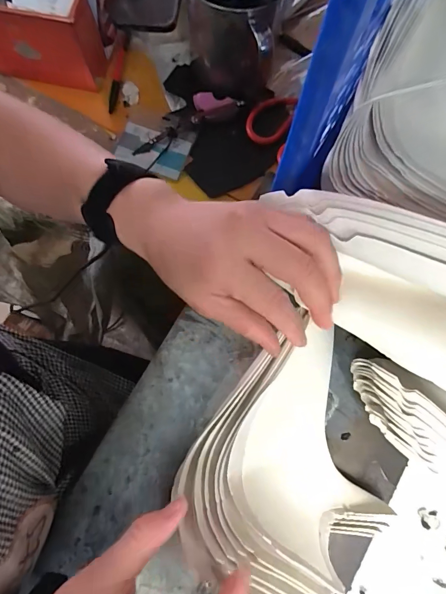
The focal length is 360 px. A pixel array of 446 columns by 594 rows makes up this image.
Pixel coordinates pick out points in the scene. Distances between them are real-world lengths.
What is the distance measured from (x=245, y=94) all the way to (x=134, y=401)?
0.389m

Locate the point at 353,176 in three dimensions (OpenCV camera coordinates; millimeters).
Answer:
(100, -90, 286)

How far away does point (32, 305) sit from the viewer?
0.526 meters

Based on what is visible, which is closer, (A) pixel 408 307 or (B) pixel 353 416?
(A) pixel 408 307

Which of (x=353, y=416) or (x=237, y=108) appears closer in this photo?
(x=353, y=416)

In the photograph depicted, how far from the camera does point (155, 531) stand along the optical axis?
19.5 cm

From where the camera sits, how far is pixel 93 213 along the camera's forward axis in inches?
10.39

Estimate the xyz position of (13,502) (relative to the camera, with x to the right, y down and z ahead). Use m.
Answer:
(-0.133, 0.132, 0.221)

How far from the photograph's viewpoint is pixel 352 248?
0.795 feet

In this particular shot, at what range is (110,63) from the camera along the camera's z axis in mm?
512

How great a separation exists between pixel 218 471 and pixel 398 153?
0.844 feet

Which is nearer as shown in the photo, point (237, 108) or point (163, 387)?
point (163, 387)

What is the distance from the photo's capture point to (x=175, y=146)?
477 mm

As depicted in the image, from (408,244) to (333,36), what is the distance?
128mm

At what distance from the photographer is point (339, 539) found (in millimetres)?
307

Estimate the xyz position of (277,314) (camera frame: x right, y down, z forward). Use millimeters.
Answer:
(32, 12, 213)

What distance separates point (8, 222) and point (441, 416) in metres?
0.698

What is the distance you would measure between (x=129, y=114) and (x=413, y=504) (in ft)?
1.799

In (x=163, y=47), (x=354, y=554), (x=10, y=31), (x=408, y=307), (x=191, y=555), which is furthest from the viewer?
(x=163, y=47)

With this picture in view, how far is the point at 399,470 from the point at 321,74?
0.326 meters

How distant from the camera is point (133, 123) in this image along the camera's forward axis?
0.489m

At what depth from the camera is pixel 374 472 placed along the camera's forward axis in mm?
320

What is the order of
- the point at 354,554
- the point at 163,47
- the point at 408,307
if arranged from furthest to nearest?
the point at 163,47 → the point at 354,554 → the point at 408,307
